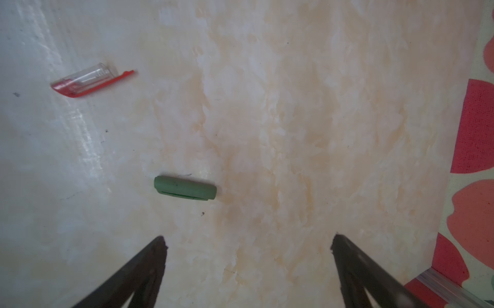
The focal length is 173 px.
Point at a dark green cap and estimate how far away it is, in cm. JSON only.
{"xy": [184, 188], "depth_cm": 16.4}
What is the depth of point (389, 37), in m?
0.223
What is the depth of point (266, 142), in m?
0.196
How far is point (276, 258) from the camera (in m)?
0.242
